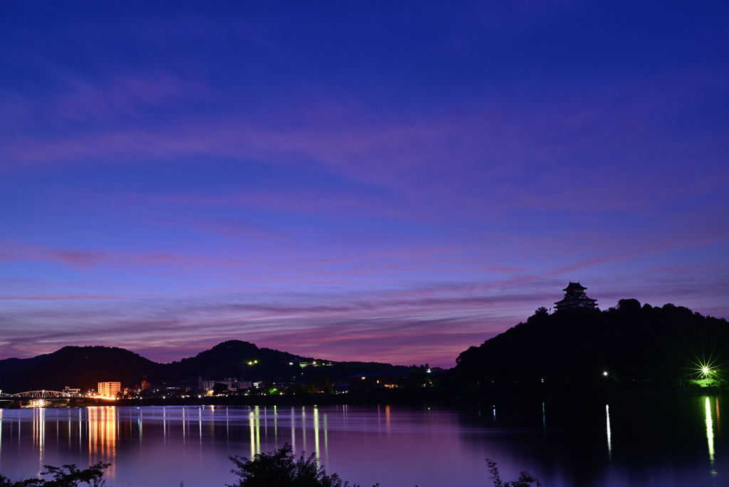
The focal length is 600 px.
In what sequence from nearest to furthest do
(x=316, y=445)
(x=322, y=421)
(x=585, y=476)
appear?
(x=585, y=476), (x=316, y=445), (x=322, y=421)

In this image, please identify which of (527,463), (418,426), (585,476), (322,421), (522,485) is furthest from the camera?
(322,421)

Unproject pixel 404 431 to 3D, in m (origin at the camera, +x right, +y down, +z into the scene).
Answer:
(3.07, 14.56, 46.91)

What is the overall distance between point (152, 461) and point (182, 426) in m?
32.4

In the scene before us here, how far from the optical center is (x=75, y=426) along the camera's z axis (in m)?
72.1

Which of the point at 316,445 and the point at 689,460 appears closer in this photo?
the point at 689,460

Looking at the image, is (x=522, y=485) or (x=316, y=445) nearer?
(x=522, y=485)

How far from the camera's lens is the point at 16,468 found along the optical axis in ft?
104

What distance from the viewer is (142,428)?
61875 mm

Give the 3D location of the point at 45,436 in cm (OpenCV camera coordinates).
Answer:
(-2879, 1740, 5462)

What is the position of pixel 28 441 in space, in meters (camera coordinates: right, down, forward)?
(-27.21, 16.04, 48.91)

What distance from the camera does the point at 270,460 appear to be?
542 inches

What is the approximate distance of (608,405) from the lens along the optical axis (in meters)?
64.8

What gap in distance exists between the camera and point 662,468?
23.5 m

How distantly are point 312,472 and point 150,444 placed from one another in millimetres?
34399

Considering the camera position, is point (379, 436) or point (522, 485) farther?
point (379, 436)

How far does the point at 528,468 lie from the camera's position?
2569 cm

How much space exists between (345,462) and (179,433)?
2863cm

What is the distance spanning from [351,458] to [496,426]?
1904 centimetres

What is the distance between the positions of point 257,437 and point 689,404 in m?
43.9

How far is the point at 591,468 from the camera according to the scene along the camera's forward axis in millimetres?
24266

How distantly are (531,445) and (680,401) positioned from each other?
43.1m

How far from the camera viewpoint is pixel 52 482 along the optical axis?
13.1 meters
